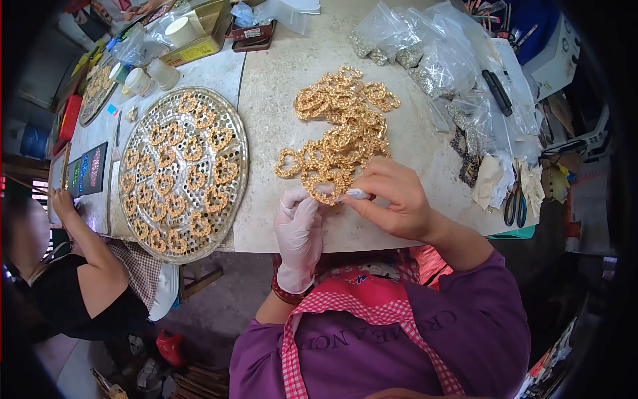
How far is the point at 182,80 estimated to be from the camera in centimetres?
34.5

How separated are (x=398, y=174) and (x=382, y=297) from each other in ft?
0.561

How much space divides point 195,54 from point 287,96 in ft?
0.887

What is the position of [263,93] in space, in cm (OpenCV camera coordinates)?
(-9.0, -20.1, 33.9)

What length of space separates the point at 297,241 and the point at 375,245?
5.64 inches

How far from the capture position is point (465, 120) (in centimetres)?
30.5

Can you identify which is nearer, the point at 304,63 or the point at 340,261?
the point at 304,63

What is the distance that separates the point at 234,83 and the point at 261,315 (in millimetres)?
473

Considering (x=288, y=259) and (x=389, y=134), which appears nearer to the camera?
(x=288, y=259)

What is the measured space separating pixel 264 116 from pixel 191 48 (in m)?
0.269

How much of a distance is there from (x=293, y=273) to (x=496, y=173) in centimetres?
42.5

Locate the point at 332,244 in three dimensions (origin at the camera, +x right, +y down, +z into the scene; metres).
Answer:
(0.034, 0.070, 0.325)

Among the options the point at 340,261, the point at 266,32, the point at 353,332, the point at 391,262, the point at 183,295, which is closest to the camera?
the point at 353,332

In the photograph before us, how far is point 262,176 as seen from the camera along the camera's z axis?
0.331m

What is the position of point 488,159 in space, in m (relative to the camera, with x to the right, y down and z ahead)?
(0.351, -0.083, 0.285)

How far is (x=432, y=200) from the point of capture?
1.058 feet

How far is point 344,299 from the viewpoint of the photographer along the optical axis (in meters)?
0.247

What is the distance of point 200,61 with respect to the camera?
0.346 m

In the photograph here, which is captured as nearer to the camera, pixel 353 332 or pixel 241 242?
pixel 353 332

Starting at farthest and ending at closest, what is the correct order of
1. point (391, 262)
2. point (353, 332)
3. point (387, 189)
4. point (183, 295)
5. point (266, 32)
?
point (183, 295) → point (391, 262) → point (266, 32) → point (353, 332) → point (387, 189)

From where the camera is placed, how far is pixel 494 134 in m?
0.264

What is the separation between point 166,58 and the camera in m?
0.294

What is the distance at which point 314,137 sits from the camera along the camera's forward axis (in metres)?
0.330
